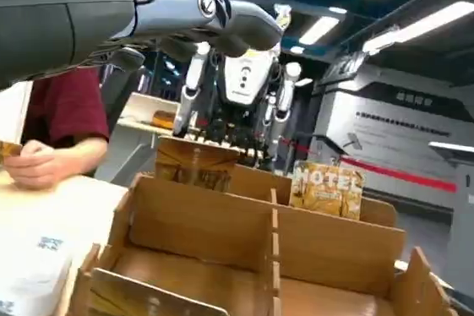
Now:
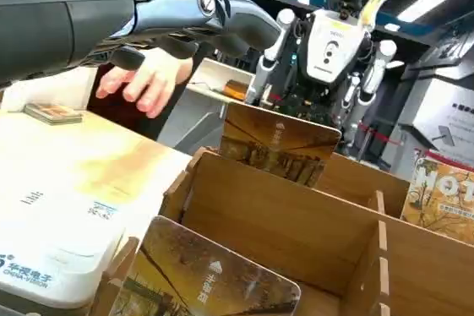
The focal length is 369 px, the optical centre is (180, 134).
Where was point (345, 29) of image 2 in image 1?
[255, 55]
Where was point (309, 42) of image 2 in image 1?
[225, 70]
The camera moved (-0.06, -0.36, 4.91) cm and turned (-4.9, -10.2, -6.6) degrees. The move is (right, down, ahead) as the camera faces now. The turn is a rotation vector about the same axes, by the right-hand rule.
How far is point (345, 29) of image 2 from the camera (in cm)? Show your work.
Same point in image 1: (255, 55)
Lens distortion: small
Corrected for the turn = (255, 55) rotated by (4.9, 10.2, 6.6) degrees = (341, 30)
Parallax in x = 341 − 345 = -4 px, too small to triangulate
Depth ≈ 198.0 cm
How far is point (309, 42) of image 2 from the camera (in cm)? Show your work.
Same point in image 1: (225, 70)
Lens distortion: small
Corrected for the turn = (225, 70) rotated by (4.9, 10.2, 6.6) degrees = (305, 43)
Parallax in x = 305 − 309 = -4 px, too small to triangulate
Depth ≈ 206.2 cm
